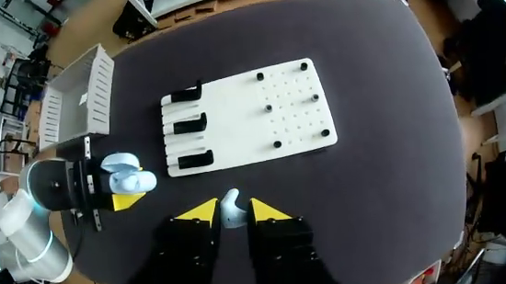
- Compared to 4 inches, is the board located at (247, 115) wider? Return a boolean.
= true
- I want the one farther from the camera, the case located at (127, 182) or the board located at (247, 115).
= board
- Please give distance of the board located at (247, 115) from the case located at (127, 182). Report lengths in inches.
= 8.5
